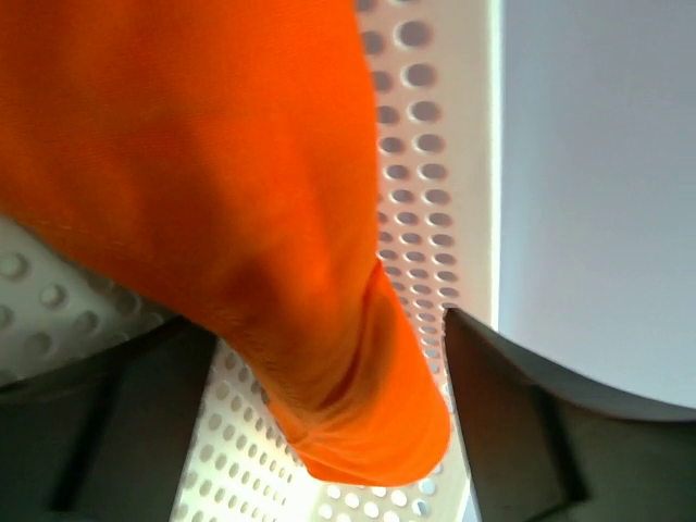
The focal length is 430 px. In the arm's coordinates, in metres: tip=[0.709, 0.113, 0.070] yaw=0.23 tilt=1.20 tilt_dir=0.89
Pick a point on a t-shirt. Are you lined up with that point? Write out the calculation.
T-shirt: pixel (218, 162)
Spot straight below the gripper: (329, 314)
Error right in the image: about -0.053 m
Error up in the image: about 0.053 m
Image right, in the arm's axes = (cos(yaw), sin(yaw)) = (cos(0.23), sin(0.23)) = (0.974, 0.228)
Image up, in the arm's axes = (-sin(yaw), cos(yaw)) = (-0.228, 0.974)
Move = error right * image right + error up * image up = -0.053 * (0.974, 0.228) + 0.053 * (-0.228, 0.974) = (-0.064, 0.040) m
Target = tip + move = (0.709, 0.113) + (-0.064, 0.040) = (0.645, 0.153) m
Length of the move = sqrt((-0.064)^2 + 0.040^2) = 0.075 m
Lined up (within 0.02 m)? 0.075 >= 0.02, so no
